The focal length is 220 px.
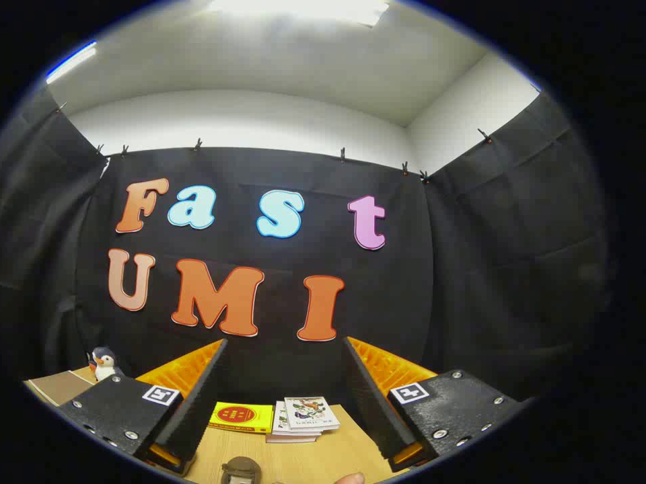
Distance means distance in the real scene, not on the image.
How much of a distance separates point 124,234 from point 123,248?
81 millimetres

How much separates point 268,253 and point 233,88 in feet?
7.51

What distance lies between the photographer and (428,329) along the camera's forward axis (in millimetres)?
883

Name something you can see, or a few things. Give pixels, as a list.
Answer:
- wooden table [322, 450]
- person [350, 478]
- penguin plush toy [103, 364]
- yellow book [241, 417]

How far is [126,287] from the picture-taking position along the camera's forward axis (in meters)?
0.68

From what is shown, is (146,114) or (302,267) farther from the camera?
(146,114)

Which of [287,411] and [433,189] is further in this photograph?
[433,189]

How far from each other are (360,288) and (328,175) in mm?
621

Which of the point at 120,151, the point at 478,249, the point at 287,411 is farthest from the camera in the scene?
the point at 120,151

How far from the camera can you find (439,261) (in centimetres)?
94.7

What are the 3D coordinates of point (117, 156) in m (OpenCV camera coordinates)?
(-1.364, -0.723, 0.900)

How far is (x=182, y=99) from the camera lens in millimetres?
1455

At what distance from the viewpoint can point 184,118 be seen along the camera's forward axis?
141.3 centimetres

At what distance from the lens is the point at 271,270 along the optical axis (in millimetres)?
831

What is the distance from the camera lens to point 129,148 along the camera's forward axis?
1.00 m

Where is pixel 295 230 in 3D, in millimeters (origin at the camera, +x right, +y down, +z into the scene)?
(-111, -56, 905)

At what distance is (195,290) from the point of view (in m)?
0.74

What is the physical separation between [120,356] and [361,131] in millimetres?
2763
